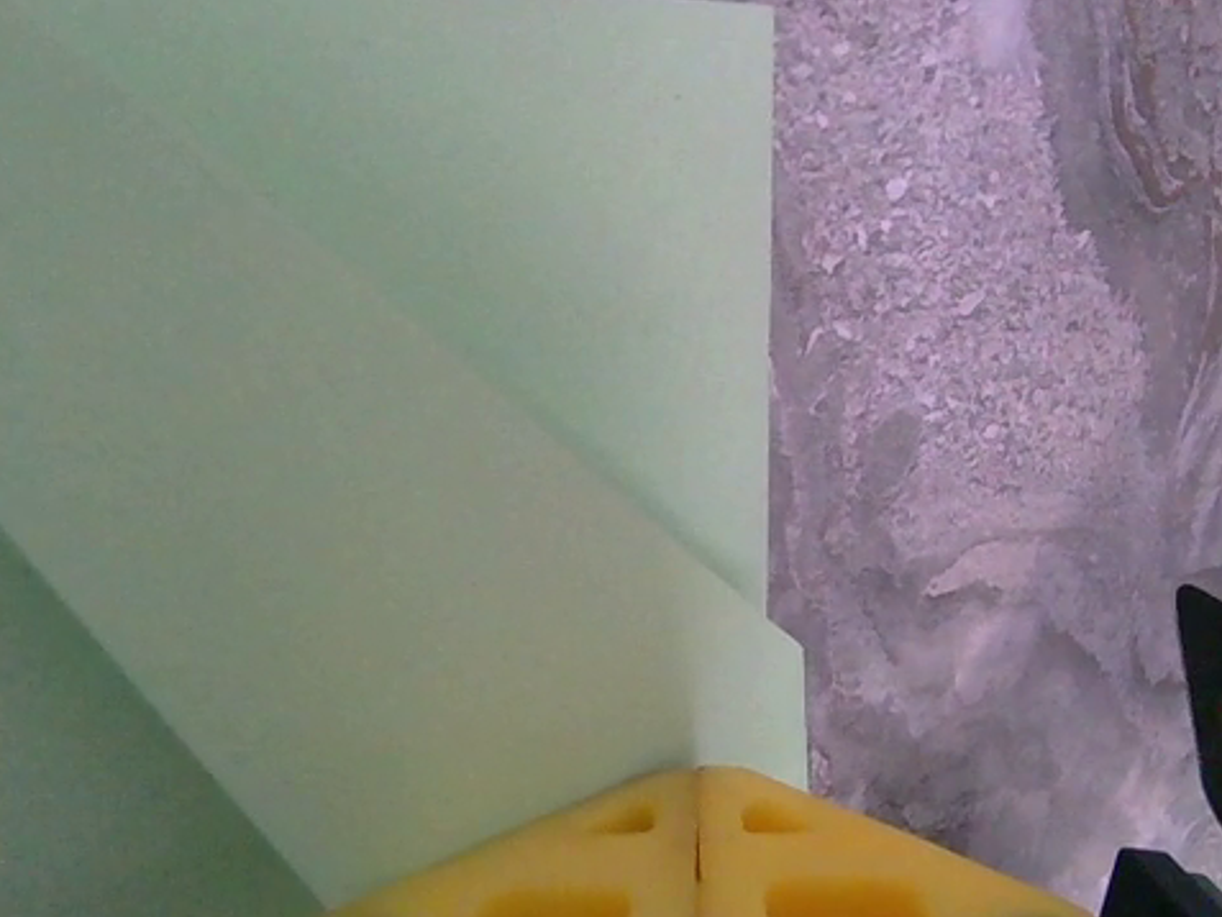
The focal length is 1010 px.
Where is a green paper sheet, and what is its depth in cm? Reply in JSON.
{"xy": [416, 631], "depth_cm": 6.7}
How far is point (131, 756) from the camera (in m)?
0.065
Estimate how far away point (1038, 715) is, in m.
0.174
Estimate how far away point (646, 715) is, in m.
0.082
